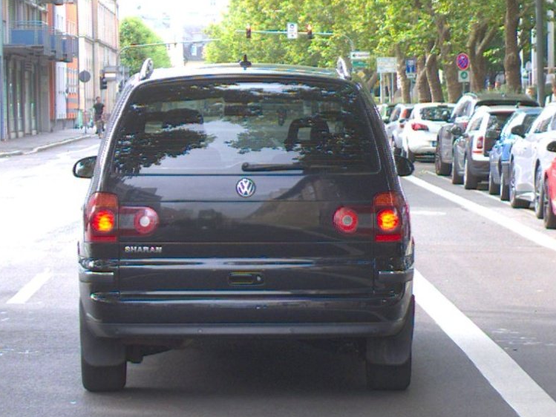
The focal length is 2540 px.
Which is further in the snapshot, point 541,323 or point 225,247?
point 541,323

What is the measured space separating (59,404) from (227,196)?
1618mm

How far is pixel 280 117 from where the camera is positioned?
488 inches

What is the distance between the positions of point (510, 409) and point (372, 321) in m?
1.09

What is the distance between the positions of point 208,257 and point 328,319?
65cm

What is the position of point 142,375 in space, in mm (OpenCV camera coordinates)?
(-689, 847, 13023)

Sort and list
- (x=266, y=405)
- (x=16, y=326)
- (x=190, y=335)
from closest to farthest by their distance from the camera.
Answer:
(x=190, y=335) → (x=266, y=405) → (x=16, y=326)

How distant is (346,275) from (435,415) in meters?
0.89

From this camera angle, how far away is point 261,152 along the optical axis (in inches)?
483

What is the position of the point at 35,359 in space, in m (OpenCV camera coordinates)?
(-1.46, 0.90, 15.35)

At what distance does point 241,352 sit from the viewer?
1232 centimetres

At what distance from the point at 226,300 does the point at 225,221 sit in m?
0.38

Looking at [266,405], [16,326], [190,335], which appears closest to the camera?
[190,335]

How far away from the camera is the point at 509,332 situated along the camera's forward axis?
1702cm

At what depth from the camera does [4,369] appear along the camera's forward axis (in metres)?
14.9

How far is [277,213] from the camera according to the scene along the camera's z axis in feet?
40.3

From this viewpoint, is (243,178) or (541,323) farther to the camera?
(541,323)

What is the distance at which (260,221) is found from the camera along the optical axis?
1223 centimetres

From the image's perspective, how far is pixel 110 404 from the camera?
42.7 feet

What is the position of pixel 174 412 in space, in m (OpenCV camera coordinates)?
(-0.52, 1.02, 12.84)

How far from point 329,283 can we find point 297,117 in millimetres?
817

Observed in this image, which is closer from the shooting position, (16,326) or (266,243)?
(266,243)

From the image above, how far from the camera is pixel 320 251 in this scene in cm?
1232
